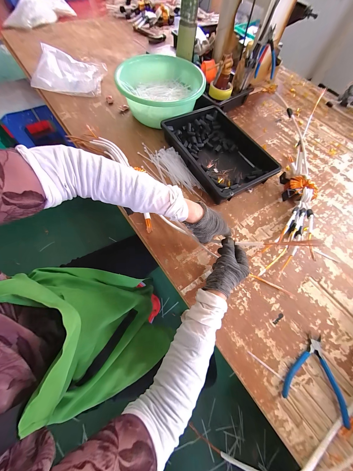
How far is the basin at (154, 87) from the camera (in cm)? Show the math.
Opposite edges: (115, 83), (206, 83)
Actual size across the view ~ 34.3 cm
Size in pixels = 206 - 115 = 91 px
Focal length ~ 160 px
Distance from the camera = focal length * actual size / size in pixels = 160 * 34.3 / 91 = 60.3 cm
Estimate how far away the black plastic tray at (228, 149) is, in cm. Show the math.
Opposite edges: (192, 111), (251, 188)
Actual size across the view ~ 34.0 cm
Size in pixels = sqrt((251 - 192)**2 + (188 - 111)**2) = 97 px
Distance from the camera = focal length * actual size / size in pixels = 160 * 34.0 / 97 = 56.1 cm
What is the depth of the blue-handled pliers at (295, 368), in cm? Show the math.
Opposite edges: (281, 390), (350, 423)
Actual size across the view ~ 15.8 cm
Size in pixels = sqrt((350 - 281)**2 + (423 - 390)**2) = 76 px
Distance from the camera = focal length * actual size / size in pixels = 160 * 15.8 / 76 = 33.3 cm
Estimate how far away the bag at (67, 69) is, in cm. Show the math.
Opposite edges: (37, 65), (101, 83)
Actual size across the view ~ 27.1 cm
Size in pixels = sqrt((101 - 37)**2 + (83 - 65)**2) = 66 px
Distance from the camera = focal length * actual size / size in pixels = 160 * 27.1 / 66 = 65.7 cm
